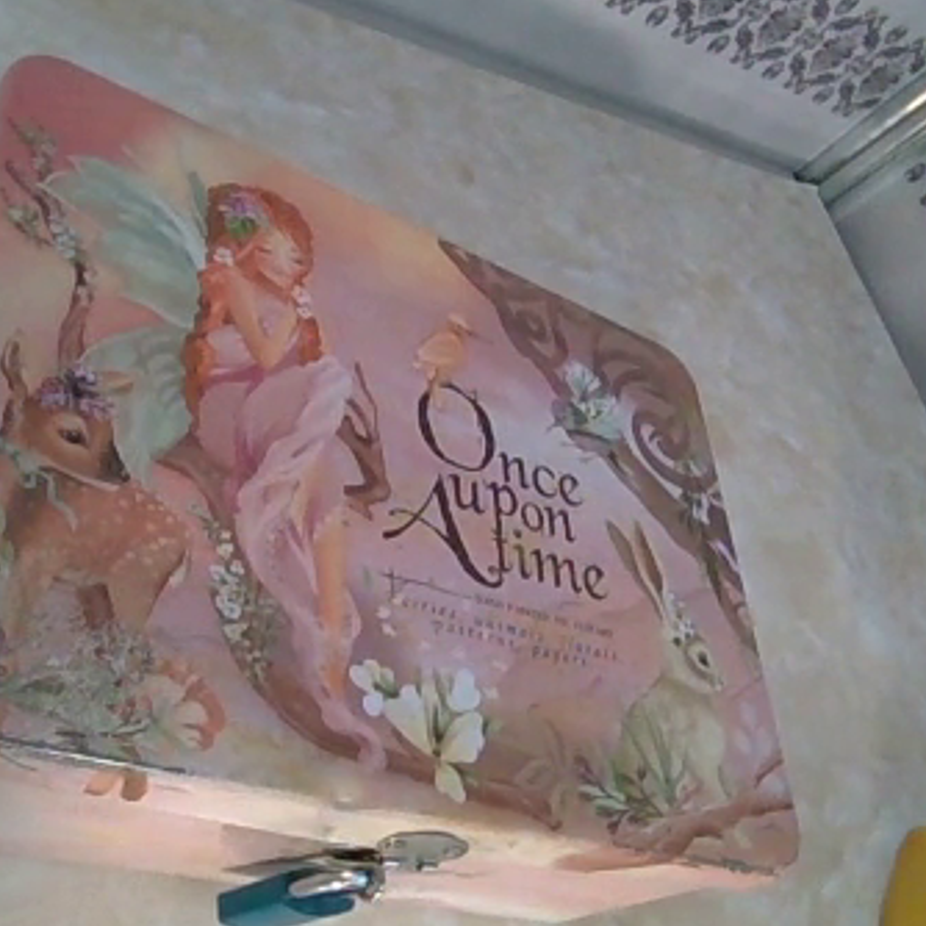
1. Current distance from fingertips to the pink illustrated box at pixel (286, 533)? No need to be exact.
155 mm.
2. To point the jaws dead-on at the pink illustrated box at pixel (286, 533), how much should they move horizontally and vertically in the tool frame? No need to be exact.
Left by 12 mm, down by 47 mm.
